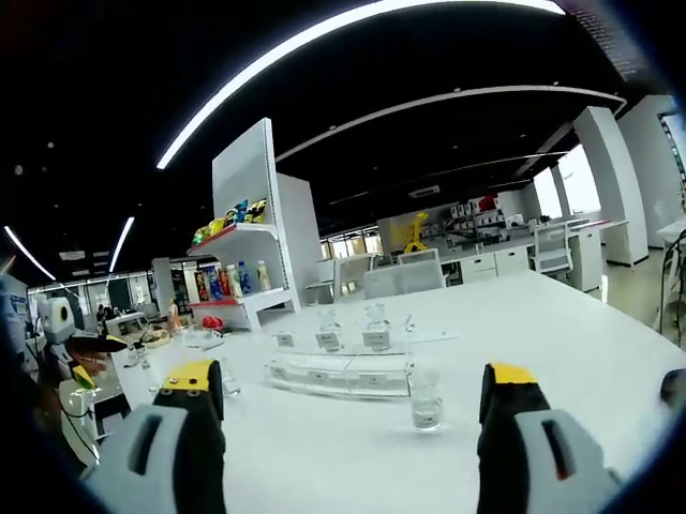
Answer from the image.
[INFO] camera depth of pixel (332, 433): 0.9 ft.
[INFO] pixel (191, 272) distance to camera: 22.9 ft.
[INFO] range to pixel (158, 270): 19.9 ft.
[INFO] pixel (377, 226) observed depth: 18.0 ft.
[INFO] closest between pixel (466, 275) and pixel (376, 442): Pixel (376, 442).
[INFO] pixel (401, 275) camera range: 4.2 ft.
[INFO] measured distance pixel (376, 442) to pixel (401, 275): 3.6 ft.
